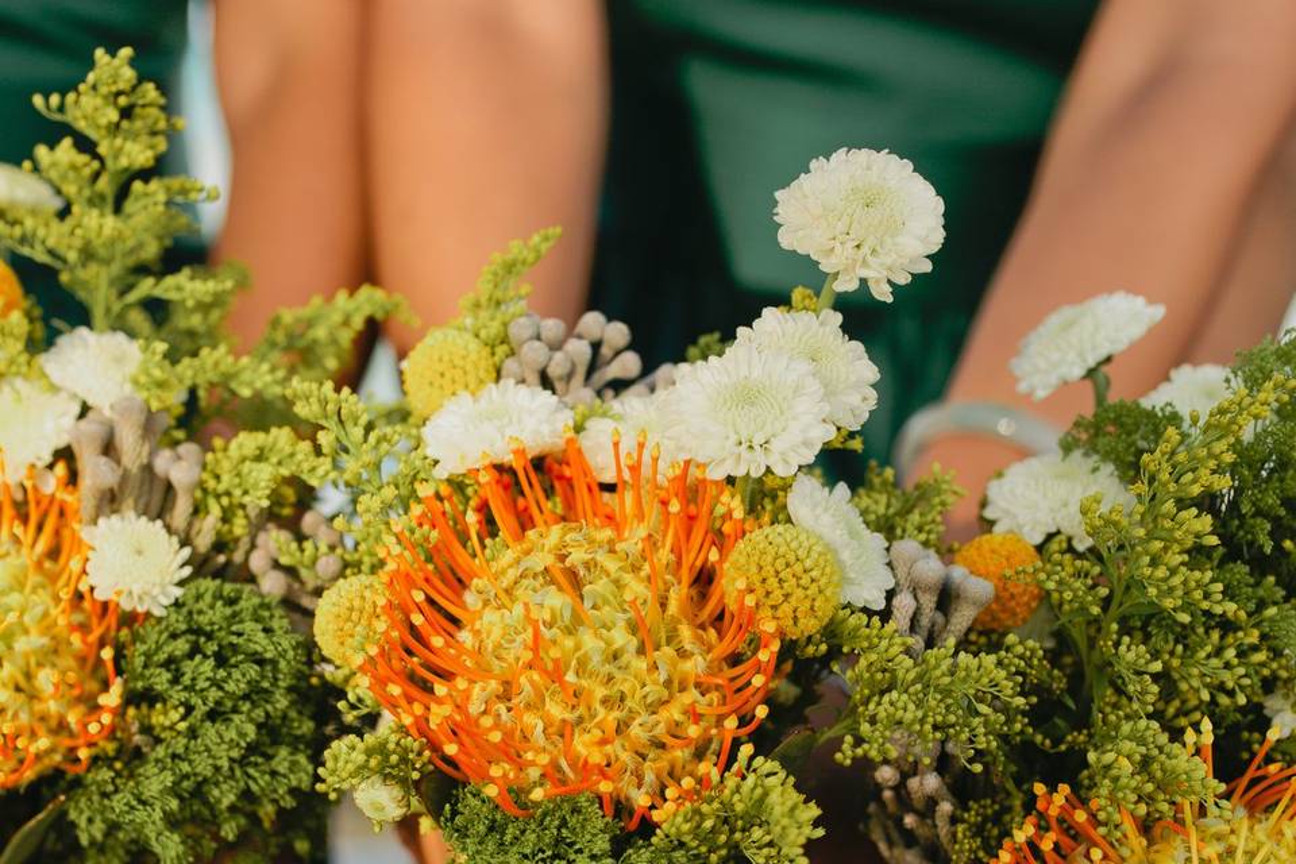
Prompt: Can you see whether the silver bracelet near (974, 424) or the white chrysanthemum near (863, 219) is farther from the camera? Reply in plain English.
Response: I'd go with the silver bracelet.

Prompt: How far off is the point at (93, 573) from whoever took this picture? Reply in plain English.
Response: Depth: 547 millimetres.

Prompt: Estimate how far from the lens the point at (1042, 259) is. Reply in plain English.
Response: Estimated at 790 millimetres.

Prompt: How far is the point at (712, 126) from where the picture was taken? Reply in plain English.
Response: That's 857 millimetres.

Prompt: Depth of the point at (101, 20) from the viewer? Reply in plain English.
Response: 838 millimetres, roughly.

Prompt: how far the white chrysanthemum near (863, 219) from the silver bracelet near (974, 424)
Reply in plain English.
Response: My estimate is 241 millimetres.

